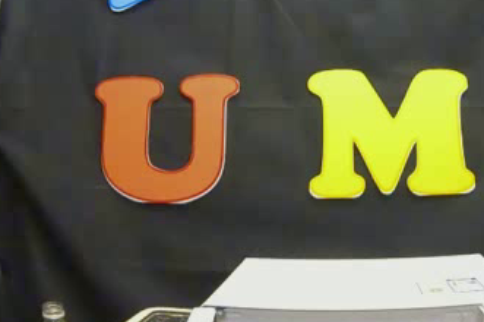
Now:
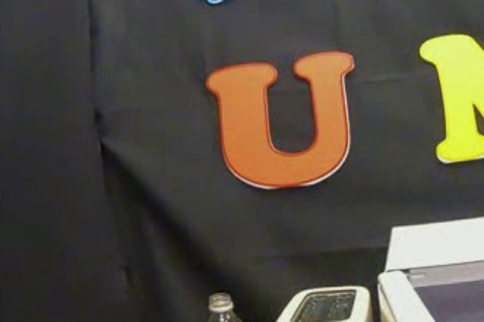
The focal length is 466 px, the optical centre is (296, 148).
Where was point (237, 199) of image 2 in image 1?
[110, 209]
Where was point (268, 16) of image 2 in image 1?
[165, 31]
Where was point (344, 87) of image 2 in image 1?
[226, 110]
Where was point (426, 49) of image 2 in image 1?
[314, 80]
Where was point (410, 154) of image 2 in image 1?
[283, 185]
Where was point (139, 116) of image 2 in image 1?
[30, 117]
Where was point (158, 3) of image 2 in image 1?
[64, 6]
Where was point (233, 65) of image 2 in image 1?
[122, 76]
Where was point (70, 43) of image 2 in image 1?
out of view
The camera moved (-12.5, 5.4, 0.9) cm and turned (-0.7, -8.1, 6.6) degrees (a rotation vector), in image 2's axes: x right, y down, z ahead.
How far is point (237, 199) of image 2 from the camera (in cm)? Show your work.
Match in image 1: (110, 209)
Lens distortion: too large to triangulate
Depth ≈ 98.6 cm
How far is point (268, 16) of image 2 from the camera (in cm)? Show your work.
Match in image 1: (165, 31)
Lens distortion: too large to triangulate
Depth ≈ 100.6 cm
